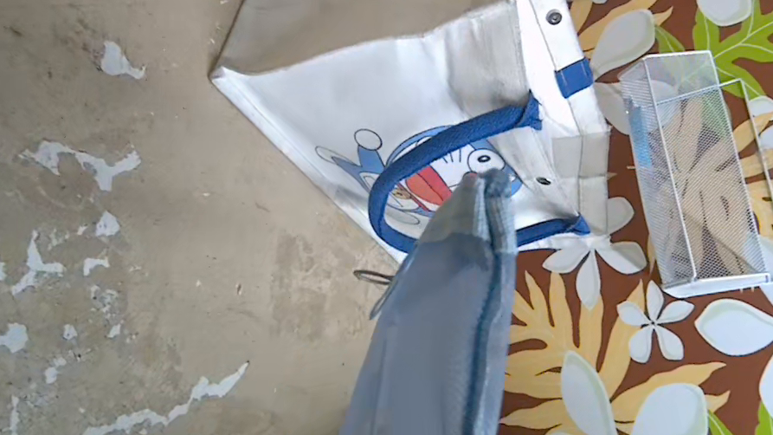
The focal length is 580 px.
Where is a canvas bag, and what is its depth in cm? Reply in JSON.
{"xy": [404, 66], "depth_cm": 41.8}
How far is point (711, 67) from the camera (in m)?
0.75
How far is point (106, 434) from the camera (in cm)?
33.0
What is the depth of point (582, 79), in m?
0.60
